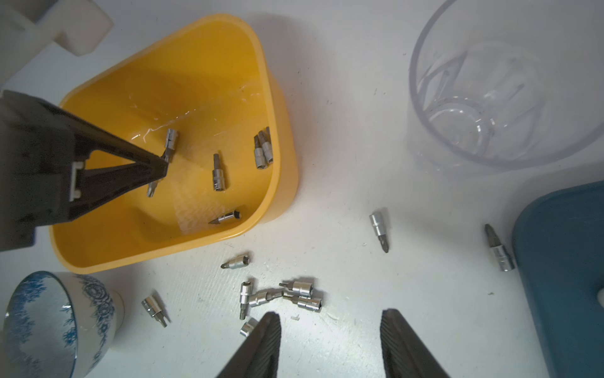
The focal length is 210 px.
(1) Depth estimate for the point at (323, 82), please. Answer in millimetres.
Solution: About 211 millimetres from the camera.
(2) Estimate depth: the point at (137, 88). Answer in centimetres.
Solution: Somewhere near 21.4 centimetres.
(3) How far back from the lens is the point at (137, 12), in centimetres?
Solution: 28.7 centimetres or so.
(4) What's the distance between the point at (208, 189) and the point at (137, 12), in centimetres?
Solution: Looks like 26.4 centimetres.
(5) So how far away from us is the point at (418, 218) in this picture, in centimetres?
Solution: Looks like 18.0 centimetres.
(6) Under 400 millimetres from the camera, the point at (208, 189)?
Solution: Yes.
